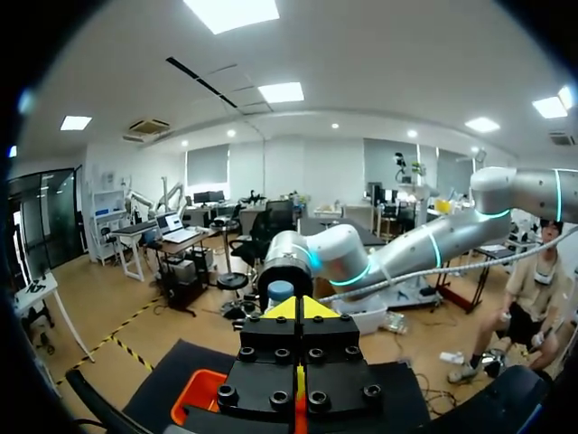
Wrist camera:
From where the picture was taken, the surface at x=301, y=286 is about twenty-two centimetres away.
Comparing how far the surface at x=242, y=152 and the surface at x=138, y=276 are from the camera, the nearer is the surface at x=138, y=276.
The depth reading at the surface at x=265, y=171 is four hundred ninety-one centimetres.
